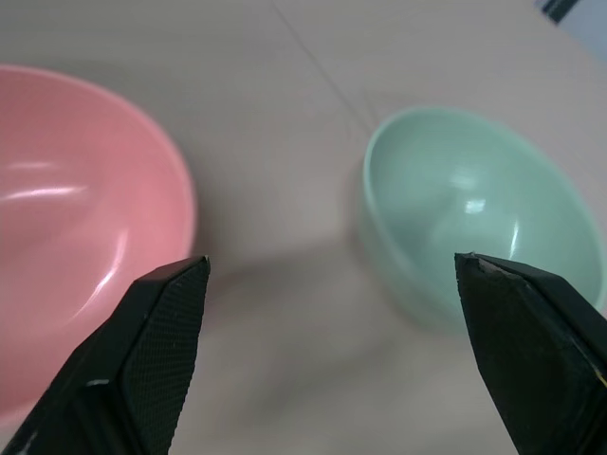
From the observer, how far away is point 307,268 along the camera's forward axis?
0.209 meters

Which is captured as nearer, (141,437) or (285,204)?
(141,437)

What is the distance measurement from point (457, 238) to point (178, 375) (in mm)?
211

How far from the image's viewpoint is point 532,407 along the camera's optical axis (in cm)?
6.8

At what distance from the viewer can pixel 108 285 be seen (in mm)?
177

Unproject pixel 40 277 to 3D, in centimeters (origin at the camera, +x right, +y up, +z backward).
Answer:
(-11.9, -2.4, -17.4)

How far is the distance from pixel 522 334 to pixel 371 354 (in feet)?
0.417

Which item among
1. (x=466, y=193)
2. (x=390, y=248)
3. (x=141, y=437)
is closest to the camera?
(x=141, y=437)

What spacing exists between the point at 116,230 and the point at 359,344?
0.444 feet

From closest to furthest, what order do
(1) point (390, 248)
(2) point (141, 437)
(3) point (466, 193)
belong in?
(2) point (141, 437) < (1) point (390, 248) < (3) point (466, 193)

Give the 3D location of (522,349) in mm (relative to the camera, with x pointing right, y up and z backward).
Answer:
(43, -24, -71)

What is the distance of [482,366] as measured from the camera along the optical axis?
0.087m

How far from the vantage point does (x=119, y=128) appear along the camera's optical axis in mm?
173

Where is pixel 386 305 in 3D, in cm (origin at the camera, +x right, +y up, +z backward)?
(5.0, -4.4, -20.8)

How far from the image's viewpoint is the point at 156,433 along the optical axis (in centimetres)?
6.6

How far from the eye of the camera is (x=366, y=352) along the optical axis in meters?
0.190

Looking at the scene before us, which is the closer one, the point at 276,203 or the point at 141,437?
the point at 141,437

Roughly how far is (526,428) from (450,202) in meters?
0.197

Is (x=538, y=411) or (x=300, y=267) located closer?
(x=538, y=411)

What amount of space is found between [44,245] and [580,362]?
0.678ft

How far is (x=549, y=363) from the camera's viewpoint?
6.3cm

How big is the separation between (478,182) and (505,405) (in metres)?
0.202

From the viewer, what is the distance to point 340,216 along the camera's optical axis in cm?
23.3
